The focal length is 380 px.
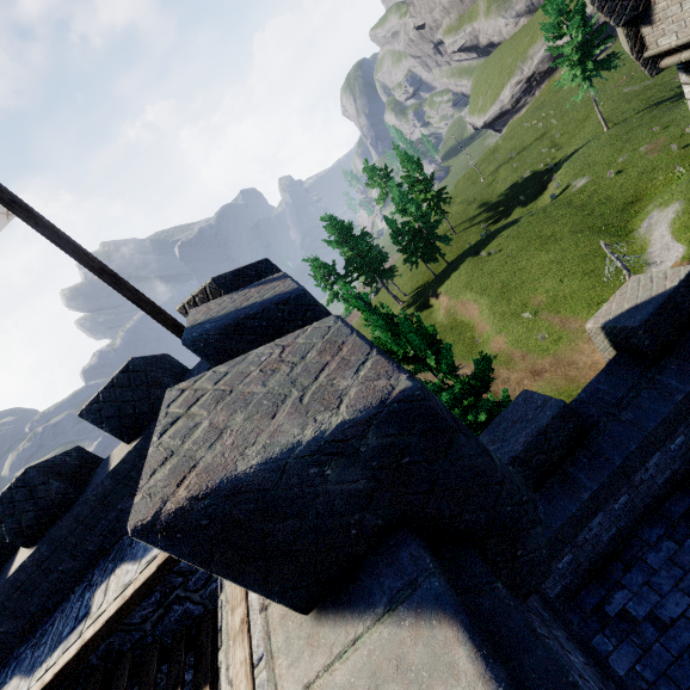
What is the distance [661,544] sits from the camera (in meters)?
6.23

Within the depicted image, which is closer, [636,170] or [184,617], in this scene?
[184,617]

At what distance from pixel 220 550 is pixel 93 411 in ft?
20.0

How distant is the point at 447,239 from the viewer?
126 ft

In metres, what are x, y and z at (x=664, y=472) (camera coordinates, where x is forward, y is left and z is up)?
(6.31, -5.30, -2.10)

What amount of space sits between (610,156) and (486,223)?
1380 centimetres

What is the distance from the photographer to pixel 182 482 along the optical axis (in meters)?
1.62

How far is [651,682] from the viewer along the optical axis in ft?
17.7

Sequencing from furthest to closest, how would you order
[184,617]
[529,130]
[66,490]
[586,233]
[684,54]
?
[529,130], [586,233], [684,54], [66,490], [184,617]

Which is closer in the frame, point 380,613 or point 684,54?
point 380,613

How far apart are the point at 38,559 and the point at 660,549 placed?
10417mm

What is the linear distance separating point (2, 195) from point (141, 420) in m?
3.84

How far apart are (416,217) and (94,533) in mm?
36630

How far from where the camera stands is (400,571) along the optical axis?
1.70 m

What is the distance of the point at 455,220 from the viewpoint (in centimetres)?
5034

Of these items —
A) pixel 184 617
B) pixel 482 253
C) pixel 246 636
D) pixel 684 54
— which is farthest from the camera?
pixel 482 253

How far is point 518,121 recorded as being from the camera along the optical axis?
187 ft

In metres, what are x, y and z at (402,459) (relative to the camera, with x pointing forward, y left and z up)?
(1.77, -0.27, -0.53)

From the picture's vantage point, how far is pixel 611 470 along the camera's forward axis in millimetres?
5851

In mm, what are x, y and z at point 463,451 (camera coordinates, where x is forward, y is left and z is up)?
(1873, -582, -522)

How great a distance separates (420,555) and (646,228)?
2990 centimetres

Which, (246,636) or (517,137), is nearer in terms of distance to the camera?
(246,636)

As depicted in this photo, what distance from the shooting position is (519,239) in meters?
33.1
